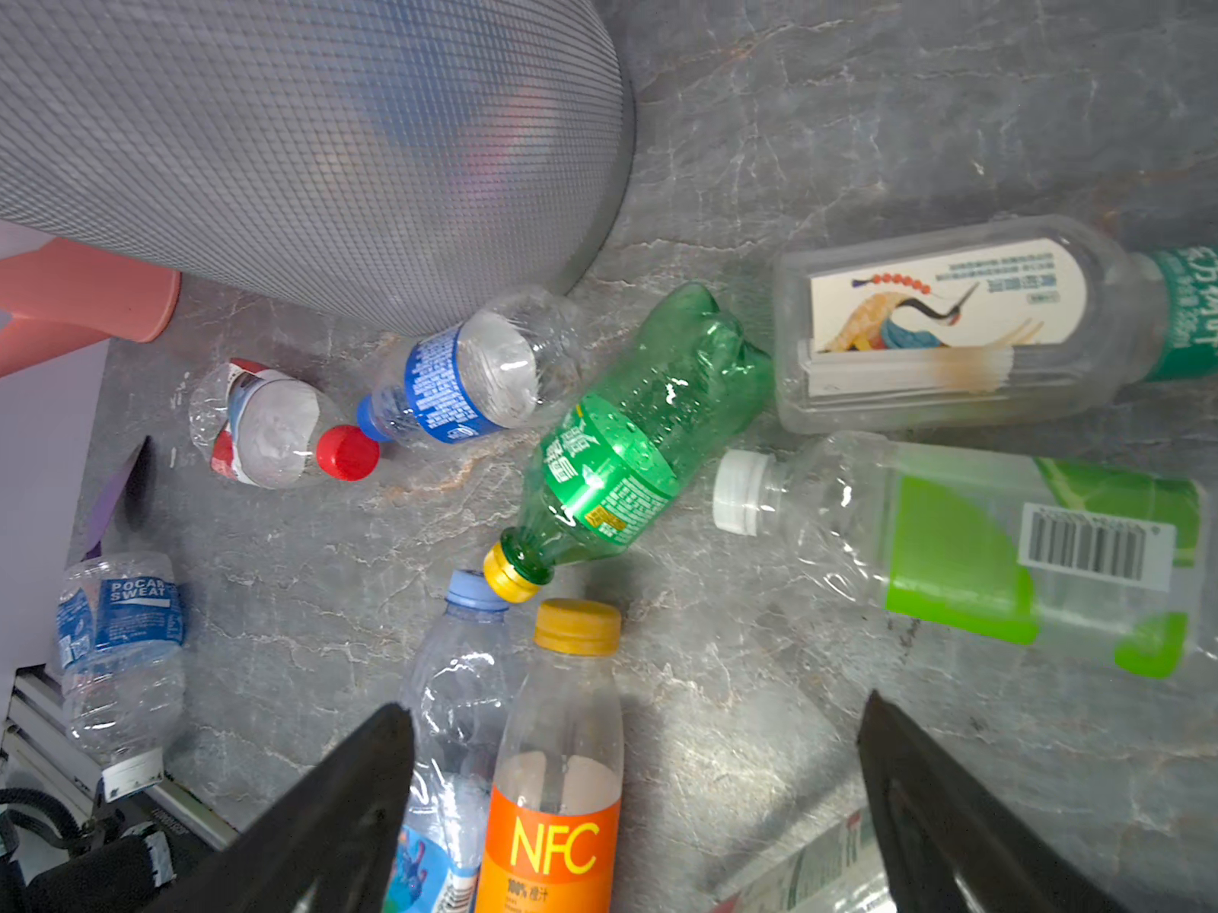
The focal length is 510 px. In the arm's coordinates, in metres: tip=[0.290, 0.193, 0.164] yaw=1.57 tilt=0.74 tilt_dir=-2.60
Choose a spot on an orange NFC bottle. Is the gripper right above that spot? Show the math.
Orange NFC bottle: pixel (559, 762)
Going straight down, the gripper lands at: (774, 605)
Error right in the picture: about -0.083 m
Error up in the picture: about -0.058 m
Picture right, in the arm's axes = (cos(yaw), sin(yaw)) = (cos(1.57), sin(1.57)) = (0.001, 1.000)
Picture up, in the arm's axes = (-sin(yaw), cos(yaw)) = (-1.000, 0.001)
Move = error right * picture right + error up * picture up = -0.083 * (0.001, 1.000) + (-0.058) * (-1.000, 0.001) = (0.058, -0.083) m
Goal = tip + move = (0.290, 0.193) + (0.058, -0.083) = (0.348, 0.110) m
Distance to move = sqrt(0.058^2 + (-0.083)^2) = 0.101 m
Lined up (within 0.02 m)? 0.101 >= 0.02, so no
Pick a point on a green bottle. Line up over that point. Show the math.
Green bottle: pixel (681, 394)
Going straight down, the gripper lands at: (774, 605)
Error right in the picture: about -0.024 m
Error up in the picture: about 0.084 m
Picture right, in the arm's axes = (cos(yaw), sin(yaw)) = (cos(1.57), sin(1.57)) = (0.001, 1.000)
Picture up, in the arm's axes = (-sin(yaw), cos(yaw)) = (-1.000, 0.001)
Move = error right * picture right + error up * picture up = -0.024 * (0.001, 1.000) + 0.084 * (-1.000, 0.001) = (-0.084, -0.024) m
Goal = tip + move = (0.290, 0.193) + (-0.084, -0.024) = (0.206, 0.169) m
Distance to move = sqrt((-0.084)^2 + (-0.024)^2) = 0.087 m
Lined up before moving (within 0.02 m)? 0.087 >= 0.02, so no
